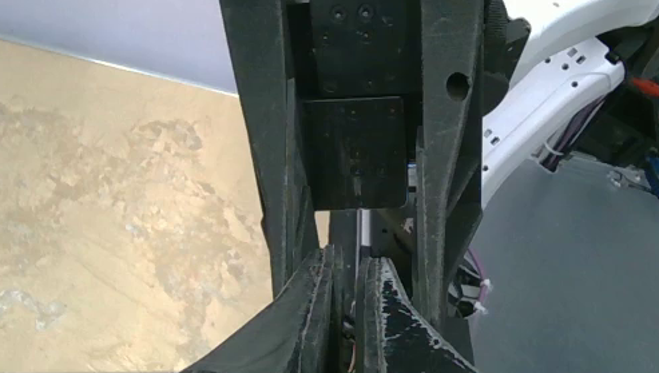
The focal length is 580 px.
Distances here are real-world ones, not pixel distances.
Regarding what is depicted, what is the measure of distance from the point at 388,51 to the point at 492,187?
0.355 metres

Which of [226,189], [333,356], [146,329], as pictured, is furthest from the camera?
[226,189]

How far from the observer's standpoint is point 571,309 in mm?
681

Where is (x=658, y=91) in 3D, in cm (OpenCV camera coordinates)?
(63.2, -18.2, 103.9)

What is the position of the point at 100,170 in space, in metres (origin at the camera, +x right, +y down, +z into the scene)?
(-0.246, -0.018, 0.649)

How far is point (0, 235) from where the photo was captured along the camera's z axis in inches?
22.35

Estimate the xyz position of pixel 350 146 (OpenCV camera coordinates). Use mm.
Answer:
(8, -15, 210)

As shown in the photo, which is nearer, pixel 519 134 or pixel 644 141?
pixel 519 134

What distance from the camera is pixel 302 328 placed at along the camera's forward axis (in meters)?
0.093

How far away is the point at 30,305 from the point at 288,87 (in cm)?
44.1

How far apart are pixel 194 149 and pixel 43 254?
0.207 meters

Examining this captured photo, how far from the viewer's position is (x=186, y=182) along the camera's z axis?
0.668 metres

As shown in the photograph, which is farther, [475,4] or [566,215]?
[566,215]

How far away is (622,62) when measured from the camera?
473mm

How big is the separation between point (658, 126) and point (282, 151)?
89.2 cm

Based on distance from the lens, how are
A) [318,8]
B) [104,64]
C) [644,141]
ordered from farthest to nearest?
1. [644,141]
2. [104,64]
3. [318,8]

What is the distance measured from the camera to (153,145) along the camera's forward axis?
69.3 centimetres

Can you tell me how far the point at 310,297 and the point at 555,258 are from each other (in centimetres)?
69.6

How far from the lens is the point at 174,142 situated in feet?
2.307

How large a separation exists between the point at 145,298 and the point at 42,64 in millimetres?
355

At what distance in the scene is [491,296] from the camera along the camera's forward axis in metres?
0.662

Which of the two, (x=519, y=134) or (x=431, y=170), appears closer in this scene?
(x=431, y=170)

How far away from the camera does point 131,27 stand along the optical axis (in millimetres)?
775
